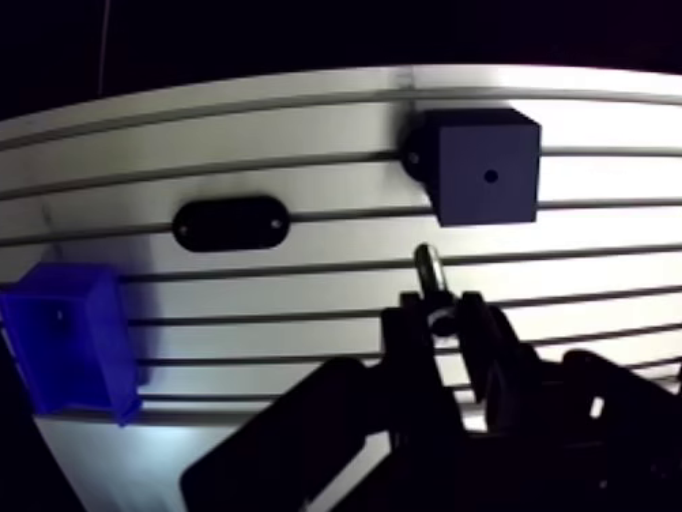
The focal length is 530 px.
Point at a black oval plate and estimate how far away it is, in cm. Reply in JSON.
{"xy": [238, 222], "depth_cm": 43.4}
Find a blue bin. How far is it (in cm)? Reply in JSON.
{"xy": [76, 358], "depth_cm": 51.8}
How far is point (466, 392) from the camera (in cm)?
52.5
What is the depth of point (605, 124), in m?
0.405
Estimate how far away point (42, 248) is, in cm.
46.1
